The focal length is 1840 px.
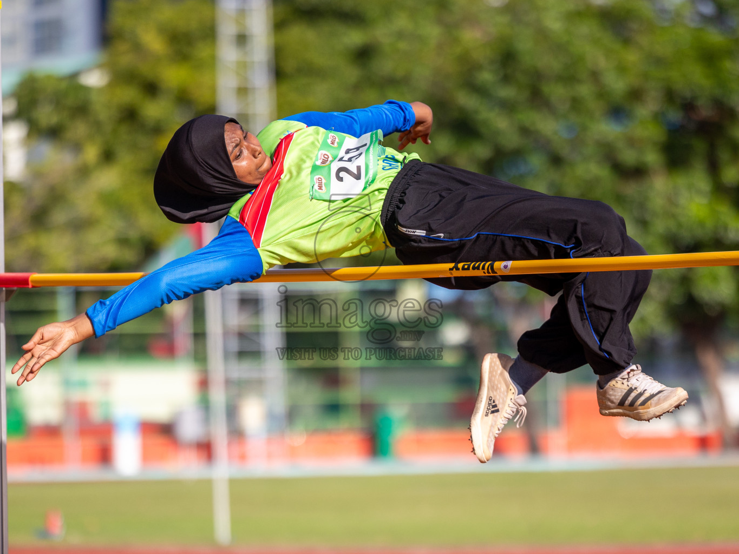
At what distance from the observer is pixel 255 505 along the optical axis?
25.9 m

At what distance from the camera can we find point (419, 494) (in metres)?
27.3

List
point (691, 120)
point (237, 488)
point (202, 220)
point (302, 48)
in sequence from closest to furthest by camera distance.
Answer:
point (202, 220) → point (237, 488) → point (691, 120) → point (302, 48)

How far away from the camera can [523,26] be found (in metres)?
35.2

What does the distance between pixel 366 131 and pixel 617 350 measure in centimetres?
158

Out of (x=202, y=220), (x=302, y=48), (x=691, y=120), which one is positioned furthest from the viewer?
(x=302, y=48)

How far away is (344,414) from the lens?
124ft

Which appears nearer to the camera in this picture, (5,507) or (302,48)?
(5,507)

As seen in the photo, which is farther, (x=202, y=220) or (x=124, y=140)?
(x=124, y=140)

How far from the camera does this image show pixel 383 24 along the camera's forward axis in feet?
137

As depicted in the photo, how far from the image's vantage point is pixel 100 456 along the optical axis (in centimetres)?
3678

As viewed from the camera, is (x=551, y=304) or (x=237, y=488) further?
(x=551, y=304)

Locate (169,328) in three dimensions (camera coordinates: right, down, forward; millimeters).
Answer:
(-4361, 1117, 40196)

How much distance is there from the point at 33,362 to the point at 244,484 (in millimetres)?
25663

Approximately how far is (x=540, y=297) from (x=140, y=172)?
395 inches

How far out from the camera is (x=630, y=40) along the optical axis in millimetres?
36966

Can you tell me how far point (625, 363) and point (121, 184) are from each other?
109 feet

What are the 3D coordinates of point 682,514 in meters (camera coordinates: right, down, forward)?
(3.87, 2.94, 22.83)

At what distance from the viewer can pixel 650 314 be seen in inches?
1357

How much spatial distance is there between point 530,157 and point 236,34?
8261mm

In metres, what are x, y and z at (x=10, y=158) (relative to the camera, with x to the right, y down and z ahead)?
(-7.46, -2.46, 38.27)

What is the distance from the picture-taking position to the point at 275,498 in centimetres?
2729

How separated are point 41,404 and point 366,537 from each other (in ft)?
54.4
